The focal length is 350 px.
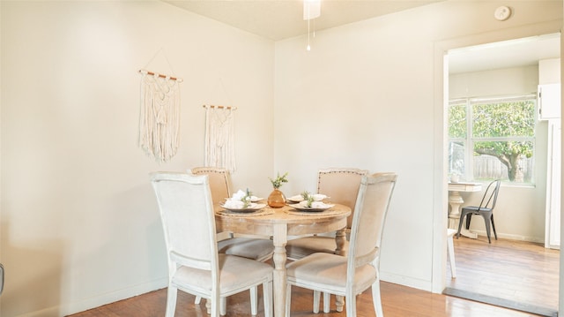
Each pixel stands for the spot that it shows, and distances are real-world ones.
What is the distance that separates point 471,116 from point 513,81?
725 mm

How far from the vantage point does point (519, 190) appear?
16.3ft

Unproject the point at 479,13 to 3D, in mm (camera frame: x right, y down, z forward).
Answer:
(1590, -1162, 2807)

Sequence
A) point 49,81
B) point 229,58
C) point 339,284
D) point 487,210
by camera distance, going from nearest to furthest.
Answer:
point 339,284
point 49,81
point 229,58
point 487,210

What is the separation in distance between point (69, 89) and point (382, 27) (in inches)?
107

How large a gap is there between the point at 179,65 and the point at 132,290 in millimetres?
1954

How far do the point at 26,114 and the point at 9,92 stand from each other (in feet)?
0.52

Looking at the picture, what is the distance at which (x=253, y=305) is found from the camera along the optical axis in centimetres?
251

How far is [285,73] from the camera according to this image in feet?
13.3

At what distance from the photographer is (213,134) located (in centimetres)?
344

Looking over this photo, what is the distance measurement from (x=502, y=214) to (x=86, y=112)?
17.8ft

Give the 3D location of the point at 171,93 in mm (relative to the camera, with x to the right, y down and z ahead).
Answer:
(-971, -573, 3066)

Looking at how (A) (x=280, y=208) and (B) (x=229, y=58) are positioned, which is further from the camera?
(B) (x=229, y=58)

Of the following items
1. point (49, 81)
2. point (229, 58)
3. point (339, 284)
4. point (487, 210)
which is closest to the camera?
point (339, 284)

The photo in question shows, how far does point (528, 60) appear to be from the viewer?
4695 millimetres

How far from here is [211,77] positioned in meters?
3.46

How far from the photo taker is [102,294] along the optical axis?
2.65m

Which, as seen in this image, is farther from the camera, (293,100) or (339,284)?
(293,100)

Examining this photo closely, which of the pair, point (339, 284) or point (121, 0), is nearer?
point (339, 284)

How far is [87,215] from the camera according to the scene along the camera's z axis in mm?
2586

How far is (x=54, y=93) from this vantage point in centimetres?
240

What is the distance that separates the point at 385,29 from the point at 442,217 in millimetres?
1792

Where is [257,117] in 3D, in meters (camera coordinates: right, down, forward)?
(-0.28, -0.46, 3.98)
